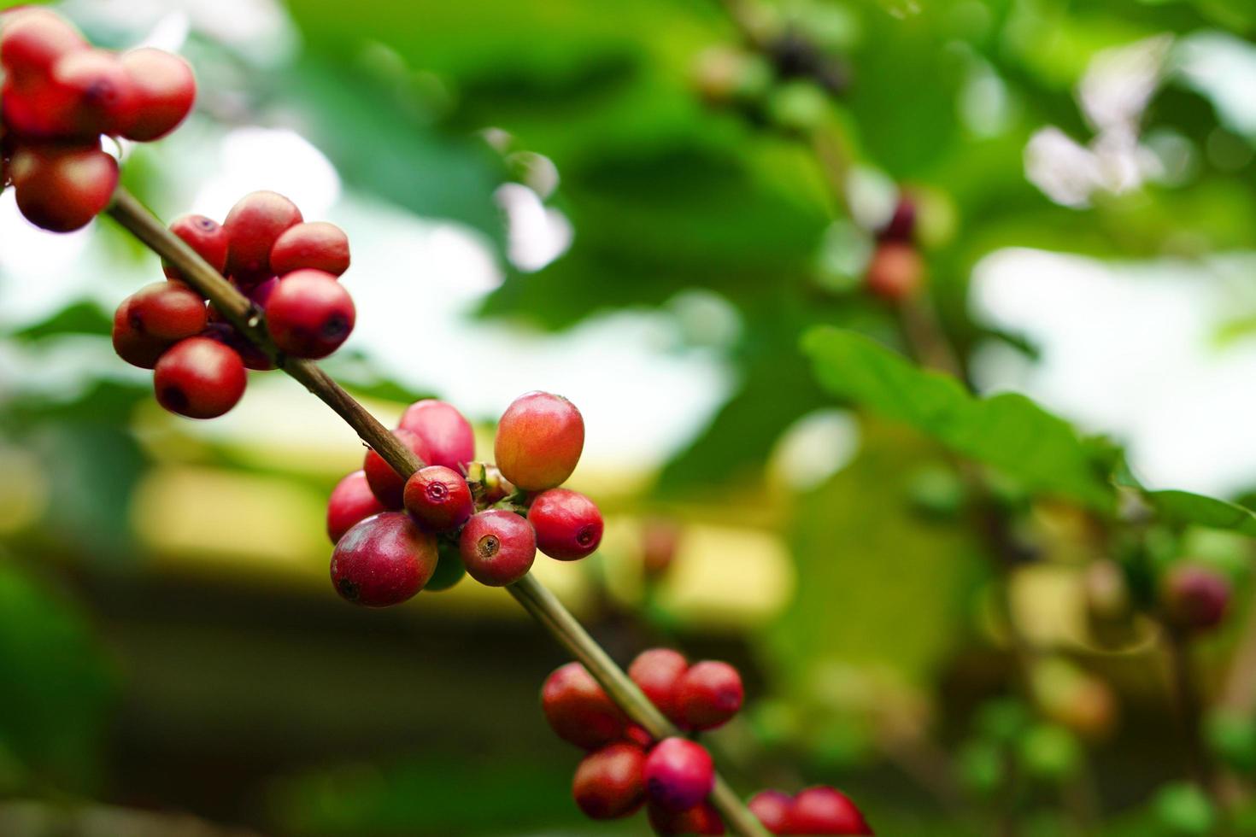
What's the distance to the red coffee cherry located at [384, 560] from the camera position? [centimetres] 24.1 centimetres
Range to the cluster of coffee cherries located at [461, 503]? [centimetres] 24.4 centimetres
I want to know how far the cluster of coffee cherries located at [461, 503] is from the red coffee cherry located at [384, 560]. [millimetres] 13 millimetres
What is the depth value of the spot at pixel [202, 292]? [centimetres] 23.6 centimetres
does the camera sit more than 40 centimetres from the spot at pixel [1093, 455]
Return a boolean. false
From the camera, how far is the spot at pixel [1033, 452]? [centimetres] 30.6 centimetres
